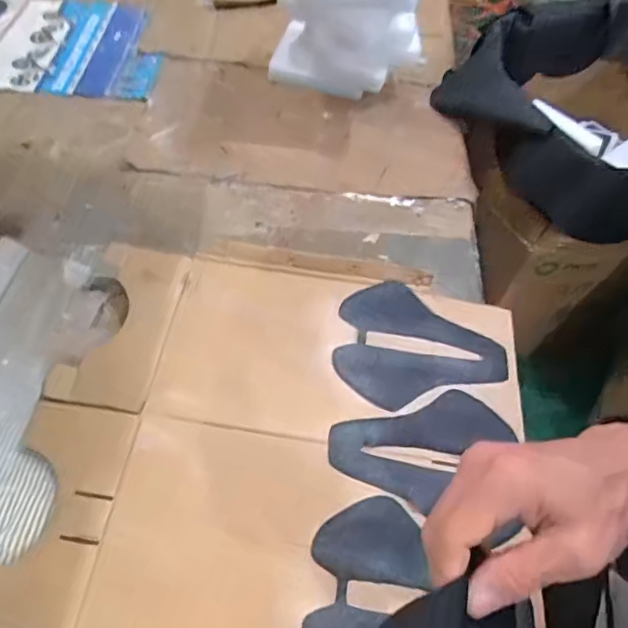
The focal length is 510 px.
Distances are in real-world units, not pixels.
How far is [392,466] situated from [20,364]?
1.603ft

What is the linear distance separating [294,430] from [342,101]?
74.2 centimetres

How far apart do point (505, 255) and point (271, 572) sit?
2.763 ft

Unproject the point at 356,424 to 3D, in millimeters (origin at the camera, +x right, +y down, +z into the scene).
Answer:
(53, 137, 648)

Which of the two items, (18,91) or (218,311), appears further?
(18,91)

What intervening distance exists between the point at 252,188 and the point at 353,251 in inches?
8.81

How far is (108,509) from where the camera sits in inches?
22.44

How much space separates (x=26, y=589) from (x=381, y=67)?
1.12 m

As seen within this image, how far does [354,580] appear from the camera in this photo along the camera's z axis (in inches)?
22.10

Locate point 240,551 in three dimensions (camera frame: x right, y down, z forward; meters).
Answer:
(-0.080, 0.257, 0.567)

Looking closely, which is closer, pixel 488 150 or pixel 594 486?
pixel 594 486

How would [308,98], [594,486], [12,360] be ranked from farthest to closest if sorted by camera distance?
[308,98] → [12,360] → [594,486]

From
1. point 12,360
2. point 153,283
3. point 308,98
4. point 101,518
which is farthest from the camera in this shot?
point 308,98

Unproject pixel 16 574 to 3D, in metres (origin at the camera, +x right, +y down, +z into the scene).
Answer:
(-0.307, 0.268, 0.535)

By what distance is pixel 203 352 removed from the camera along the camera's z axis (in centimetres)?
68.0

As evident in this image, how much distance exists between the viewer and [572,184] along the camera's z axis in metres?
0.99

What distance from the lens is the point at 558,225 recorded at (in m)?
1.06

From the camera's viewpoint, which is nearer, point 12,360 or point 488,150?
point 12,360

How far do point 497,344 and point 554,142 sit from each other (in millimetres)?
494

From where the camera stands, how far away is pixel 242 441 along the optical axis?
623 millimetres

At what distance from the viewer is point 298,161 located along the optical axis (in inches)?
39.07

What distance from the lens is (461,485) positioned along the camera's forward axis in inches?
11.07

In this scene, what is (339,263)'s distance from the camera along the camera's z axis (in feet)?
2.51
